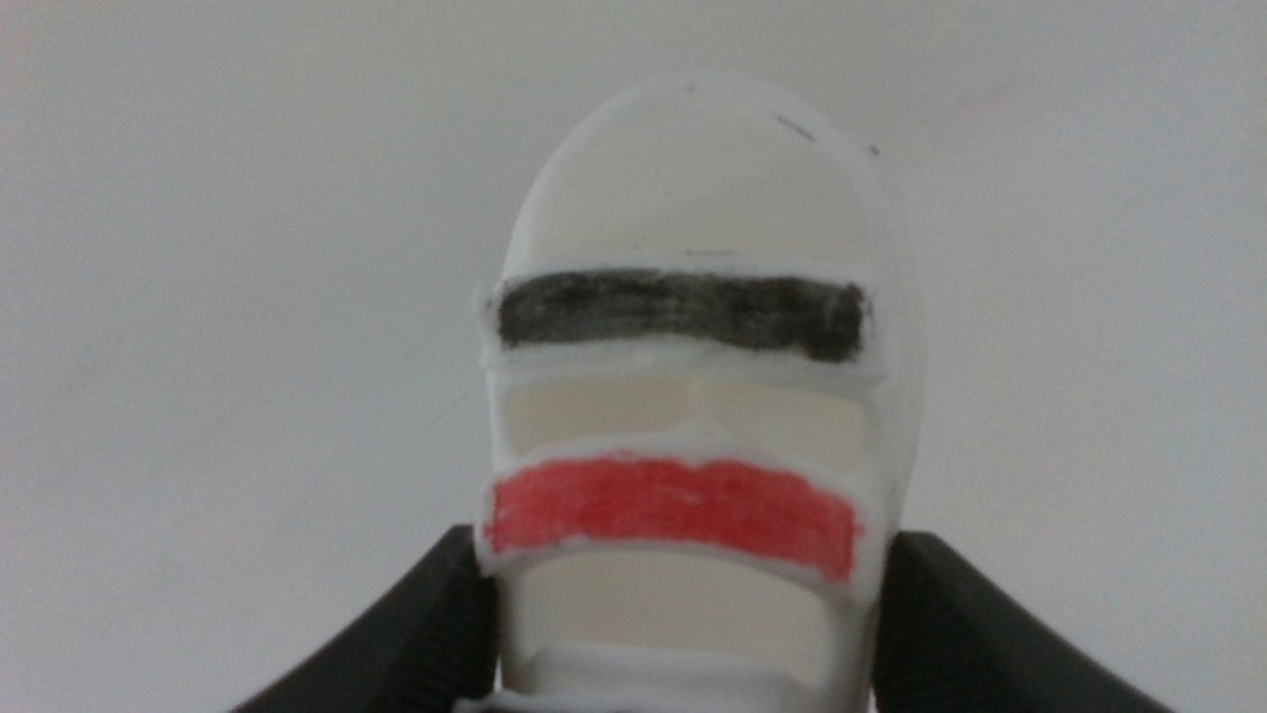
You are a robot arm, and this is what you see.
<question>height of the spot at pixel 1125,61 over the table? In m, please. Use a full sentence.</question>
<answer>The spot at pixel 1125,61 is 0.000 m above the table.</answer>
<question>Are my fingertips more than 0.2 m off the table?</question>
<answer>no</answer>
